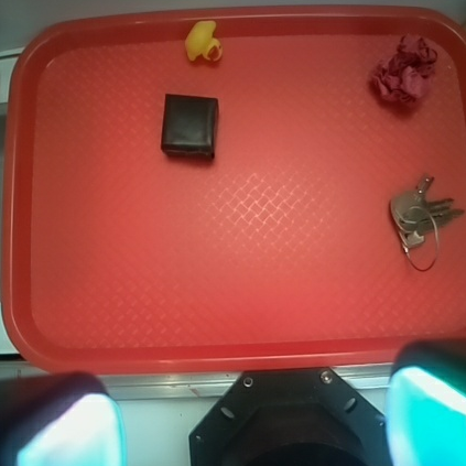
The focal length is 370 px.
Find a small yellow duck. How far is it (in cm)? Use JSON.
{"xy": [202, 42], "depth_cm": 29.6}
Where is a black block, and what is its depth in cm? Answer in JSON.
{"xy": [190, 122], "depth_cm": 28.4}
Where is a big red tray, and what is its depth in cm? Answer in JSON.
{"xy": [256, 295], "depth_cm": 29.5}
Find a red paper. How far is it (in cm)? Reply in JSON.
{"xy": [405, 71], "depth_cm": 27.5}
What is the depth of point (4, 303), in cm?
27.9
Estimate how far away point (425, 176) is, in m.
0.303
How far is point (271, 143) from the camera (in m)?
0.306
